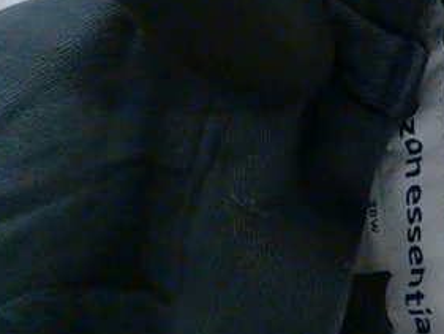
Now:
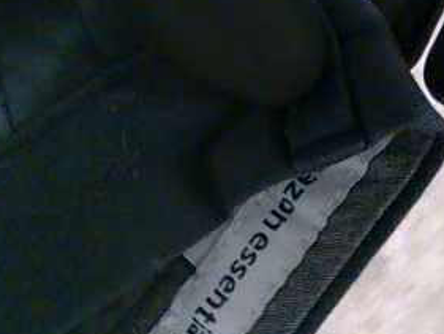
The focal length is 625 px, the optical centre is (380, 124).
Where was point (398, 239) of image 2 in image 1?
out of view
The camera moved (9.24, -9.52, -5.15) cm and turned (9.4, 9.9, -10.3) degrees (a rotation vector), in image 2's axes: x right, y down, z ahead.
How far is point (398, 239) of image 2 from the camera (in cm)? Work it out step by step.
Same point in image 1: out of view, so can't triangulate
Depth by eye ≈ 73.7 cm
